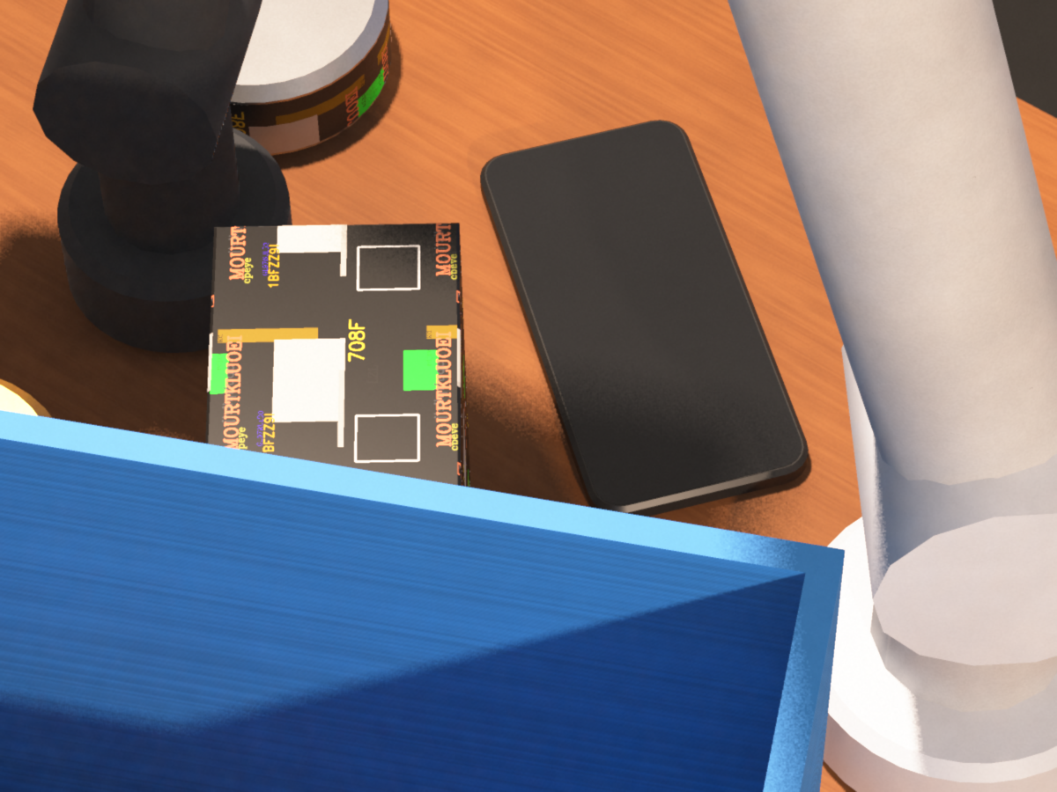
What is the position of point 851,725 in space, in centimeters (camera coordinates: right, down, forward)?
(9.1, 9.3, 108.2)

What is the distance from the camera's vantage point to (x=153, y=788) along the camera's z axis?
104.5cm

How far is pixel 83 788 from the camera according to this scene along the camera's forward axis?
1.054m

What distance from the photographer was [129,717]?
1.015 m

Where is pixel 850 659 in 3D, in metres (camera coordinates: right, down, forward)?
(0.092, 0.075, 1.092)

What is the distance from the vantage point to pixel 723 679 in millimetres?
937

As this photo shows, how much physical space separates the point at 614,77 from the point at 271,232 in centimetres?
26.1

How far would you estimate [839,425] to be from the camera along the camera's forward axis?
1181 mm

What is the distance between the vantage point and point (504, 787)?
100.4 cm

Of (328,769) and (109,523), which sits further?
(328,769)

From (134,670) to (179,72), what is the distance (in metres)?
0.193

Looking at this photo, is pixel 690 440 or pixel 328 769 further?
pixel 690 440

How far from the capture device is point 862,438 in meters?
1.026

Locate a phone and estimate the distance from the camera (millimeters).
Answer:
(642, 320), 1194 millimeters

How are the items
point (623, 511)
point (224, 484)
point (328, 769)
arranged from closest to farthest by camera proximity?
1. point (224, 484)
2. point (328, 769)
3. point (623, 511)

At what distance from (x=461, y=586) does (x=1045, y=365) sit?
0.158 meters

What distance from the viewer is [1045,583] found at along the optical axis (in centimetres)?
100.4

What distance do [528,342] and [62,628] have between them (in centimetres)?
25.9
